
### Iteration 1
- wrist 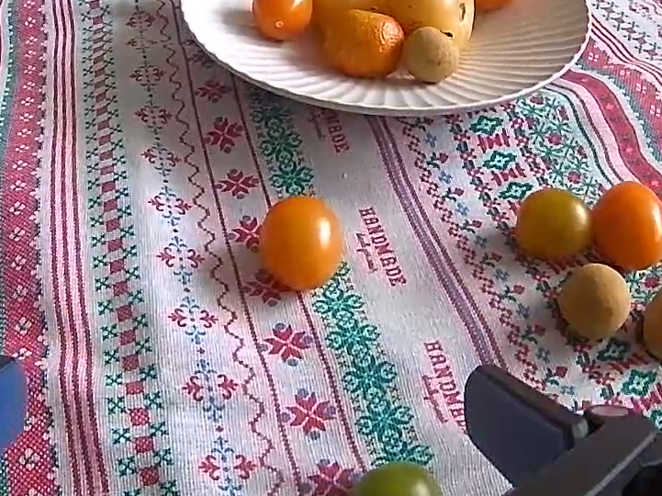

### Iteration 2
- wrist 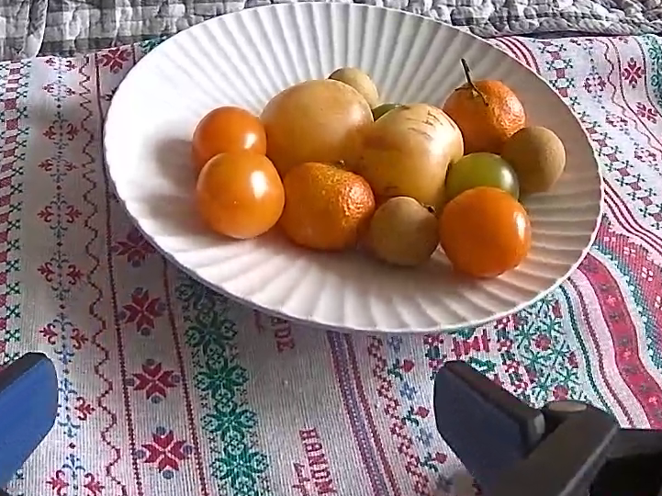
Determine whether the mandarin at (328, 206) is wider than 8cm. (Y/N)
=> N
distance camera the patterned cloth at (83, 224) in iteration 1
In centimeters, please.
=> 28.8cm
